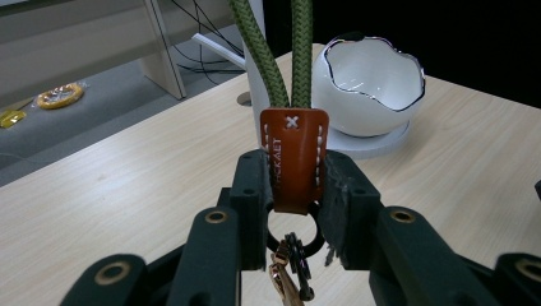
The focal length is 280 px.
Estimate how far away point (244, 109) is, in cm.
46.3
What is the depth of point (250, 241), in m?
0.075
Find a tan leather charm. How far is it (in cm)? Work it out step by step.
Location: (294, 126)
Edges: (294, 109), (294, 212)
Span in the image = 212 - 109 = 103 px
Actual span ≈ 3.5 cm
Distance from the camera = focal length * actual span / span in the image = 280 * 3.5 / 103 = 9.5 cm
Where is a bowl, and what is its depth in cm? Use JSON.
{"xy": [366, 75], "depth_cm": 38.5}
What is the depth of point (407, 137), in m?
0.372
